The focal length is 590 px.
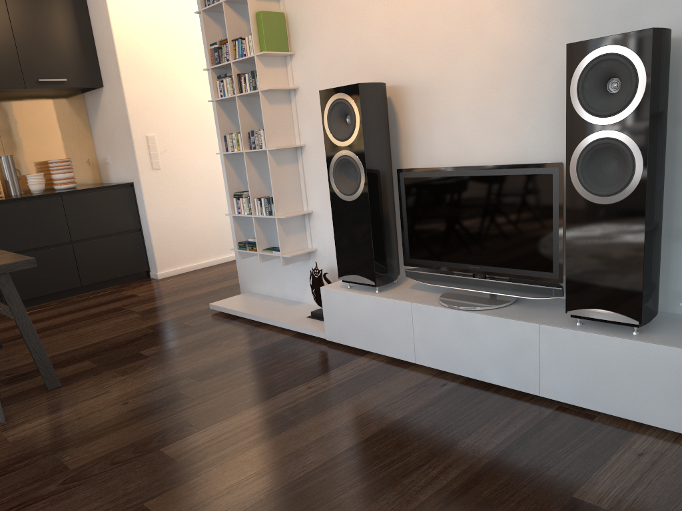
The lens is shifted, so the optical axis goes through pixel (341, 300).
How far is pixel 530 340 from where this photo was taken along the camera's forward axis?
234 cm

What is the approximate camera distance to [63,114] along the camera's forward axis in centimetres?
548

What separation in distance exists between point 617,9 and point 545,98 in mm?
390

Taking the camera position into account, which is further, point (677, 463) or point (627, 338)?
point (627, 338)

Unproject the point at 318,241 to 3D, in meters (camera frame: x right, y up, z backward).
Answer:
(-0.14, 0.36, -3.67)

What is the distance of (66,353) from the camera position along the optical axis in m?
3.58

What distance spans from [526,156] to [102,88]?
420 centimetres

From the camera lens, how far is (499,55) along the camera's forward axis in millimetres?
2496

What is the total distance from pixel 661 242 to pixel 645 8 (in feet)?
2.71

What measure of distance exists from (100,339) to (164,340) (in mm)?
484

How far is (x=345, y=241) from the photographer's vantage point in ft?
9.87

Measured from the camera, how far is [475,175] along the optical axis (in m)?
2.51

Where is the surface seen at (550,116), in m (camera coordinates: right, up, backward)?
(0.86, 0.75, -2.41)

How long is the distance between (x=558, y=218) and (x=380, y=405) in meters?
1.04

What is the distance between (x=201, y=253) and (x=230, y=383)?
3077 mm

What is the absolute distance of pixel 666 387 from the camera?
2.00 meters

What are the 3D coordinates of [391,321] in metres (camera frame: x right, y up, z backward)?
(0.25, -0.11, -2.87)

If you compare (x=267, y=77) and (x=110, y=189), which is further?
(x=110, y=189)

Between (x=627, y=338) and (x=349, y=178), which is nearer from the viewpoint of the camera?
(x=627, y=338)

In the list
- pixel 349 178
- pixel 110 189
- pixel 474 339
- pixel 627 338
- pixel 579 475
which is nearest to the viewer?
pixel 579 475

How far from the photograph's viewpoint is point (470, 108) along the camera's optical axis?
8.73 ft

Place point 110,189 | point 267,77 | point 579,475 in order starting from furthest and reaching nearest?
point 110,189
point 267,77
point 579,475

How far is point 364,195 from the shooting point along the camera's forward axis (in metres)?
2.83
